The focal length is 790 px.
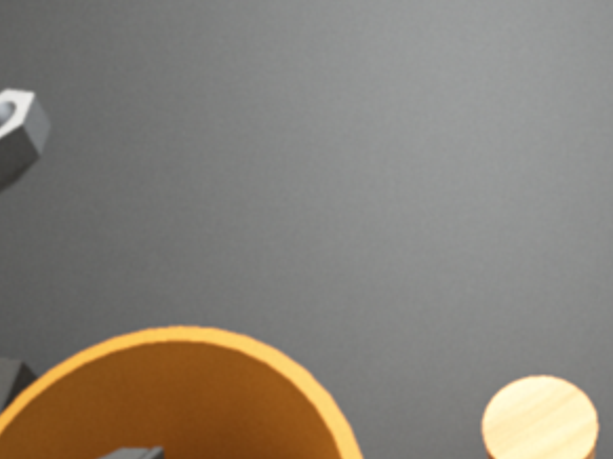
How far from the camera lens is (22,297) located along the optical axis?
298 millimetres

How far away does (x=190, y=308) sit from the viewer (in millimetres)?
270

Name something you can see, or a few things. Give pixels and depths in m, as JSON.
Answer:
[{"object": "nut", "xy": [7, 142], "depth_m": 0.348}, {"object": "cylinder", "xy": [540, 445], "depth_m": 0.176}]

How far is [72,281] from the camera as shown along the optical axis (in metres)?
0.296

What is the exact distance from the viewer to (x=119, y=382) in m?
0.158

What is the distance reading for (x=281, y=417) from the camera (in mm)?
153

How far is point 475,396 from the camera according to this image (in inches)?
8.59

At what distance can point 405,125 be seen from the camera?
308 mm
